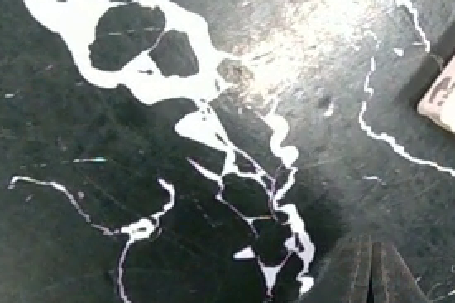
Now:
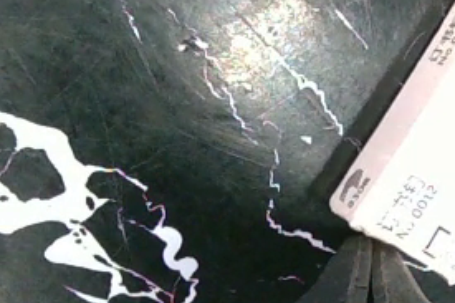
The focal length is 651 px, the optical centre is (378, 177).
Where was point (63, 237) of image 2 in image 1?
[192, 114]
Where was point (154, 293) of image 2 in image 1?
[259, 176]
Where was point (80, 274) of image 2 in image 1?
[201, 149]
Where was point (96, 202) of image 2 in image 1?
[222, 85]
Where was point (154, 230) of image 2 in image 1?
[266, 117]
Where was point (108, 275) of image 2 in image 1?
[223, 154]
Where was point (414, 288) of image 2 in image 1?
on the gripper
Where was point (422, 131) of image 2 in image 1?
out of view
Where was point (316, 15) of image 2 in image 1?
out of view
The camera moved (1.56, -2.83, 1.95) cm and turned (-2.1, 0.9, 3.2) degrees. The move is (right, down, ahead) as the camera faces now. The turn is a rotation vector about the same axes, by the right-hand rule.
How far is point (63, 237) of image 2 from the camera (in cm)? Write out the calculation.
Same point in image 1: (192, 114)
Lens distortion: small
With the camera's turn undone = (192, 114) rotated by (2.1, -0.9, -3.2) degrees = (176, 100)
Shift in y = 100 - 237 = -137 px
Pixels from centre = 100 - 177 = -77 px
Depth = (focal length · move down - pixels from centre · move ahead) / shift = (651 · (-2.83) - (-77) · 1.95) / (-137) = (-1842.33 - (-150.15)) / (-137) = -1692.18 / (-137) = 12.4 cm
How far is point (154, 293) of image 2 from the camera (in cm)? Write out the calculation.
Same point in image 1: (259, 176)
Lens distortion: small
With the camera's turn undone = (259, 176) rotated by (2.1, -0.9, -3.2) degrees = (248, 159)
Shift in y = 159 - 293 = -134 px
Pixels from centre = 159 - 177 = -18 px
Depth = (focal length · move down - pixels from centre · move ahead) / shift = (651 · (-2.83) - (-18) · 1.95) / (-134) = (-1842.33 - (-35.1)) / (-134) = -1807.23 / (-134) = 13.5 cm
